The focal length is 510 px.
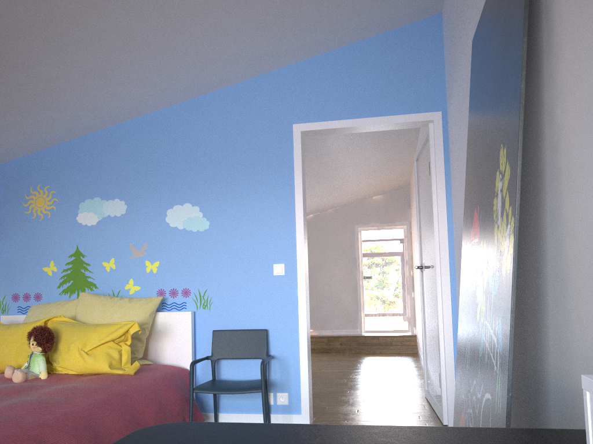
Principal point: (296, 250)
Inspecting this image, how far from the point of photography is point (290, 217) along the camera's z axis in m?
3.65

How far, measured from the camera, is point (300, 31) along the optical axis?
3.31 m

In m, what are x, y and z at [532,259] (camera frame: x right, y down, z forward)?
(0.71, 0.03, 1.55)

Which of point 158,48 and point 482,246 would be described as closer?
point 482,246

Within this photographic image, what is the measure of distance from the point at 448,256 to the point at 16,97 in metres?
2.96

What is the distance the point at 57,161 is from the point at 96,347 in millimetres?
1706

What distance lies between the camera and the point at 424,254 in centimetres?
415

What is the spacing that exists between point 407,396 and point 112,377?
250cm

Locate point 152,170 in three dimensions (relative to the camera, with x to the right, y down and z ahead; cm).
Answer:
(-109, -60, 387)

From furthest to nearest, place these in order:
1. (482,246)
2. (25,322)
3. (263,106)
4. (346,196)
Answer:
(346,196), (263,106), (25,322), (482,246)

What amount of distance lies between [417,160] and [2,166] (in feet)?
11.1

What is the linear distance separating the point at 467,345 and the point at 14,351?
2744 mm

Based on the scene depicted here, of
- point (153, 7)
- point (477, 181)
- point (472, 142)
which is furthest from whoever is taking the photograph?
point (153, 7)

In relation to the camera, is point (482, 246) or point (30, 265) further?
point (30, 265)

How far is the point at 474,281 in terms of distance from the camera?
1.80m

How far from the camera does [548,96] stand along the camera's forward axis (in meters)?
1.34

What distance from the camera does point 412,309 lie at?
32.0 ft

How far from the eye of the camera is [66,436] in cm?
219

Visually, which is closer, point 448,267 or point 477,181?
point 477,181

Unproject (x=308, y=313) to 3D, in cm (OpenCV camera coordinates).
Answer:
(8, 45, 366)

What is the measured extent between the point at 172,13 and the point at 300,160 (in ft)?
4.24

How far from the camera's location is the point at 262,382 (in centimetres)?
318

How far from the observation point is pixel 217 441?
0.71 metres
